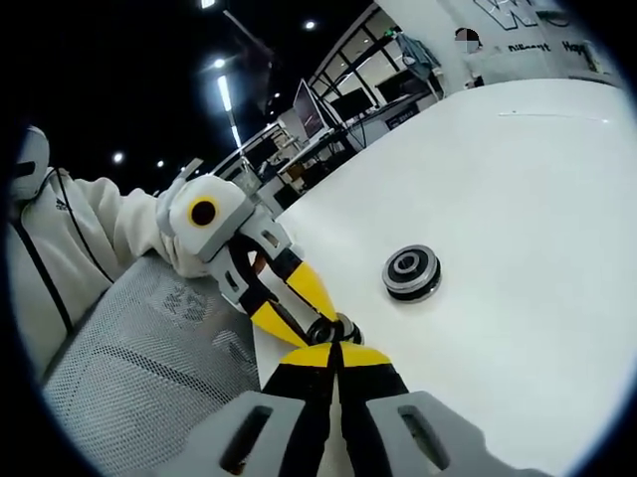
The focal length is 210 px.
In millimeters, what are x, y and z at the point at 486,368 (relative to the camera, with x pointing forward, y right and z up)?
(70, 80, -63)

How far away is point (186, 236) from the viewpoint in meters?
0.154

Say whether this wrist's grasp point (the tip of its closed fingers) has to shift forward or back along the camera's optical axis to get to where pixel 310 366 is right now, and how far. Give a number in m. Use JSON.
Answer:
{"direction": "back", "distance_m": 0.050}

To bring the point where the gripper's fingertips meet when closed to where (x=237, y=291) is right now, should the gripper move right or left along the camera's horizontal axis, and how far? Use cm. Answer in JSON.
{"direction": "left", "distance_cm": 7.9}

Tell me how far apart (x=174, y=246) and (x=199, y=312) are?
10.2 cm

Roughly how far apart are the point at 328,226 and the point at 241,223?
16.5 cm

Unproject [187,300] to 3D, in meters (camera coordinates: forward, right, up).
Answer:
(0.232, -0.190, -0.077)

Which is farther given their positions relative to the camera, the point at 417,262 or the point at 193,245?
the point at 193,245

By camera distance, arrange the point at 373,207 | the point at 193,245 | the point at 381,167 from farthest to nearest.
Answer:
the point at 381,167 → the point at 373,207 → the point at 193,245

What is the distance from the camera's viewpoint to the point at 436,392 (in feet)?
0.258

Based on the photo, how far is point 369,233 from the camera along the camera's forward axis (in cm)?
24.2

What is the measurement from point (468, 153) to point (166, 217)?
1.229 feet

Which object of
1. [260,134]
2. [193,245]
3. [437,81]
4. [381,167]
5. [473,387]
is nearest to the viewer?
[473,387]

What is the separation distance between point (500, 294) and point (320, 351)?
10.9 cm

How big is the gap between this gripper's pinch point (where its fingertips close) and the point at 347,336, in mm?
9

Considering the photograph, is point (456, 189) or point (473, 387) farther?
point (456, 189)

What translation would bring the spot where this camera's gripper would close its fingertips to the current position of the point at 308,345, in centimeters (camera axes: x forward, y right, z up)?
(0.4, -1.7, -0.6)

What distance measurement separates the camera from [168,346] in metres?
0.152

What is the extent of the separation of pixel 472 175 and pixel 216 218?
273 mm

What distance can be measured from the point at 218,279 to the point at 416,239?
0.609 ft

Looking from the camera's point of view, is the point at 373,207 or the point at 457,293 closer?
the point at 457,293

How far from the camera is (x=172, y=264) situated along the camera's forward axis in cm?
25.5

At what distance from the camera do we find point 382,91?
2.733 meters

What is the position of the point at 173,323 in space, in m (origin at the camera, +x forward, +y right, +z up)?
(0.185, -0.180, -0.093)

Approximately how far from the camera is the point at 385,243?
0.206m

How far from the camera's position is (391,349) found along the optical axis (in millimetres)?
118

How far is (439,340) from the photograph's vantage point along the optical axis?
0.102 m
